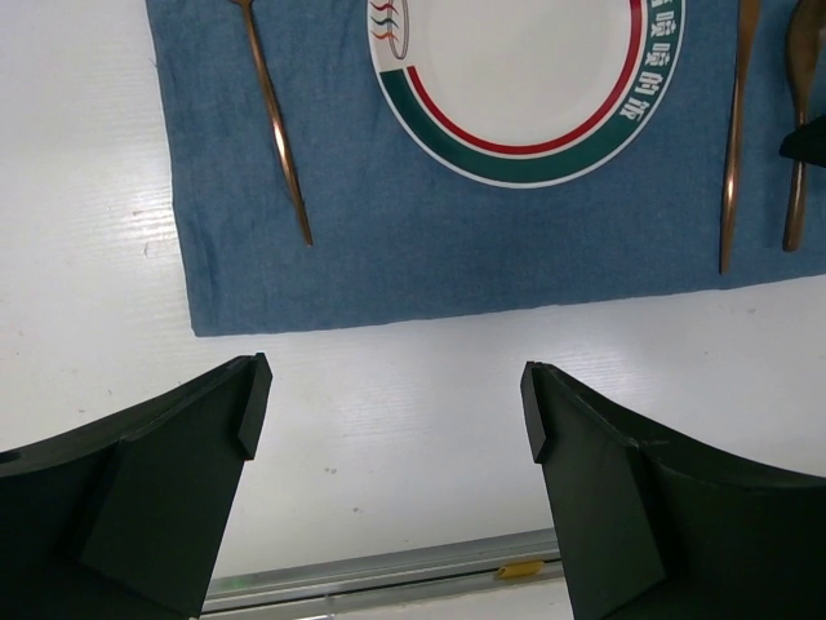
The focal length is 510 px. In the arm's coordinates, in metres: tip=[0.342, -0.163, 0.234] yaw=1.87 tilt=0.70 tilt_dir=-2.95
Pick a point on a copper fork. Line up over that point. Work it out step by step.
Copper fork: pixel (279, 134)
Spot straight below the gripper: (378, 281)
Offset right in the picture ≈ -0.064 m
Offset up in the picture ≈ 0.098 m
Picture right, in the arm's axes = (cos(yaw), sin(yaw)) = (cos(1.87), sin(1.87)) = (-0.295, 0.956)
Picture up, in the arm's axes = (-sin(yaw), cos(yaw)) = (-0.956, -0.295)
Move = offset right · picture right + offset up · picture up = -0.064 · (-0.295, 0.956) + 0.098 · (-0.956, -0.295) = (-0.075, -0.090) m
Goal = tip + move = (0.342, -0.163) + (-0.075, -0.090) = (0.267, -0.253) m
Length of the move = √((-0.075)² + (-0.090)²) = 0.117 m
Lined up already (within 0.02 m)? 0.117 ≥ 0.02, so no
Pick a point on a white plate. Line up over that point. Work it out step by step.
White plate: pixel (523, 93)
Spot straight below the gripper: (378, 281)
Offset right in the picture ≈ 0.098 m
Offset up in the picture ≈ 0.127 m
Picture right, in the arm's axes = (cos(yaw), sin(yaw)) = (cos(1.87), sin(1.87)) = (-0.295, 0.956)
Picture up, in the arm's axes = (-sin(yaw), cos(yaw)) = (-0.956, -0.295)
Move = offset right · picture right + offset up · picture up = 0.098 · (-0.295, 0.956) + 0.127 · (-0.956, -0.295) = (-0.150, 0.056) m
Goal = tip + move = (0.342, -0.163) + (-0.150, 0.056) = (0.192, -0.107) m
Length of the move = √((-0.150)² + 0.056²) = 0.160 m
Lined up already (within 0.02 m)? 0.160 ≥ 0.02, so no
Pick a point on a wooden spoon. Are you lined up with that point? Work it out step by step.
Wooden spoon: pixel (804, 38)
Spot straight below the gripper: (378, 281)
Offset right in the picture ≈ 0.286 m
Offset up in the picture ≈ 0.165 m
Picture right, in the arm's axes = (cos(yaw), sin(yaw)) = (cos(1.87), sin(1.87)) = (-0.295, 0.956)
Picture up, in the arm's axes = (-sin(yaw), cos(yaw)) = (-0.956, -0.295)
Move = offset right · picture right + offset up · picture up = 0.286 · (-0.295, 0.956) + 0.165 · (-0.956, -0.295) = (-0.242, 0.225) m
Goal = tip + move = (0.342, -0.163) + (-0.242, 0.225) = (0.100, 0.062) m
Length of the move = √((-0.242)² + 0.225²) = 0.330 m
Lined up (within 0.02 m)? 0.330 ≥ 0.02, so no
